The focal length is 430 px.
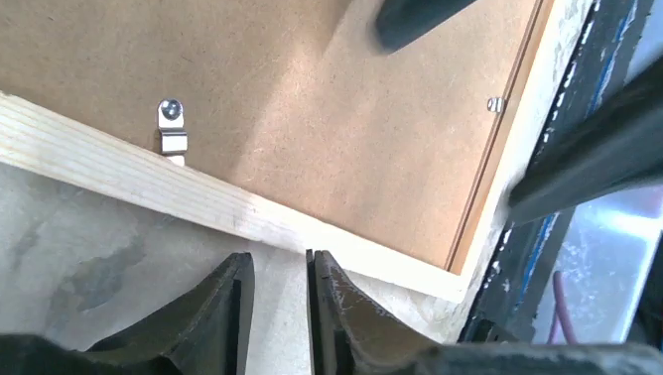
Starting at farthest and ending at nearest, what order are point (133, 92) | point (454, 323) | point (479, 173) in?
point (454, 323) > point (479, 173) > point (133, 92)

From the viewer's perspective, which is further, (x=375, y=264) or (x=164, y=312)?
(x=375, y=264)

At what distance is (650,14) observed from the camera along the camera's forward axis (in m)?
0.460

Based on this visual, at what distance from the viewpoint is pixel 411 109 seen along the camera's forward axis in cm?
20.5

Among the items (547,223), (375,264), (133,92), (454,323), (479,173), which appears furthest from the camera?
(547,223)

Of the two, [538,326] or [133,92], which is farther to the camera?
[538,326]

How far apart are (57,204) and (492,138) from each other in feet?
0.765

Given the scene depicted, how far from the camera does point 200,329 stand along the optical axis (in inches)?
3.08

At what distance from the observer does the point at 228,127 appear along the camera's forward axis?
0.138m

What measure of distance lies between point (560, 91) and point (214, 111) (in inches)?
12.40

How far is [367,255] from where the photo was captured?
0.634 feet

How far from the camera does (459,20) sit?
0.218 m

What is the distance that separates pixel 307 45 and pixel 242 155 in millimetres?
47

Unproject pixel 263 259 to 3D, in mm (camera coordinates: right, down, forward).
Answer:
(-27, 29, 169)

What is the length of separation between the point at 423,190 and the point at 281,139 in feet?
0.325

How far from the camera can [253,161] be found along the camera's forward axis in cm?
14.8

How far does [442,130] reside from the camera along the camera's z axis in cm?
22.6

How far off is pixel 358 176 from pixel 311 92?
46 mm

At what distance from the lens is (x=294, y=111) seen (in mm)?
156

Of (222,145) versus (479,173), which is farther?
(479,173)

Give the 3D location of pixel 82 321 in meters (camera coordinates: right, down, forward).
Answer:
(-0.075, 0.041, 0.123)

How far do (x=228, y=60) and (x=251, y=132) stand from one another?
2.5 cm

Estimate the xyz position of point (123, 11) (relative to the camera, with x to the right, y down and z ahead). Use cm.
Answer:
(-5.5, -4.7, 10.9)
